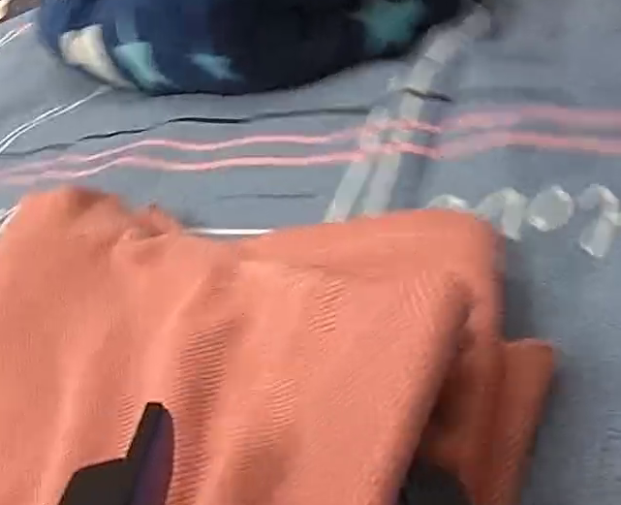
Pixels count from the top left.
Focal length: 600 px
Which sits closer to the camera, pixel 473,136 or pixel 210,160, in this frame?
pixel 473,136

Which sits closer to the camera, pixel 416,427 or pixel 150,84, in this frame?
pixel 416,427

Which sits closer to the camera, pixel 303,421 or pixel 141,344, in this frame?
pixel 303,421

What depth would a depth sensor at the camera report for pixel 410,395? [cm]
11.1

